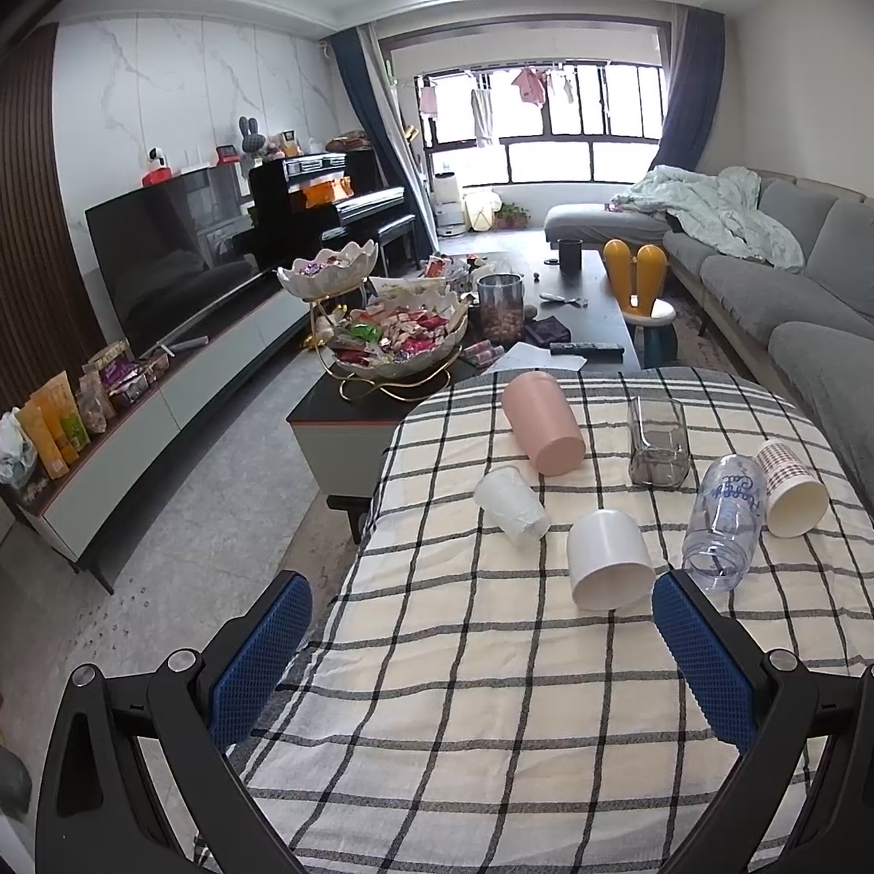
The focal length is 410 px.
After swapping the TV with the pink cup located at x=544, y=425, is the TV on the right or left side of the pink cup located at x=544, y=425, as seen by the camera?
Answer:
Right.
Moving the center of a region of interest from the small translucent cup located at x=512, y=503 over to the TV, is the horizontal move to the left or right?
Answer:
Left.
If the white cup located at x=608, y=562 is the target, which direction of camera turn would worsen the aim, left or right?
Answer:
Left.
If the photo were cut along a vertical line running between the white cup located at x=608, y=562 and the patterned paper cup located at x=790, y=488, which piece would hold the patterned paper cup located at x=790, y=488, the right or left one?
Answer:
Right.
